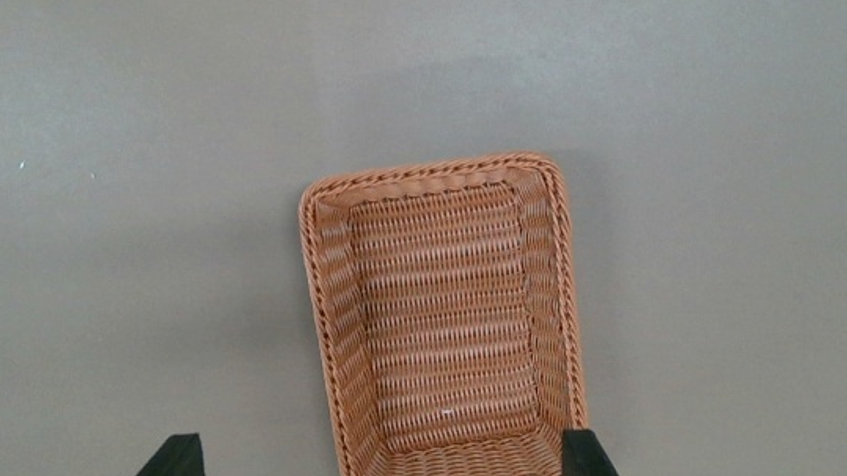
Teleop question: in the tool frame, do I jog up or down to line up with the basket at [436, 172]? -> Up.
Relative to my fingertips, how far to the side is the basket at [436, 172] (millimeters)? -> Right 26 mm.
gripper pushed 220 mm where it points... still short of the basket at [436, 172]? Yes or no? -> Yes.
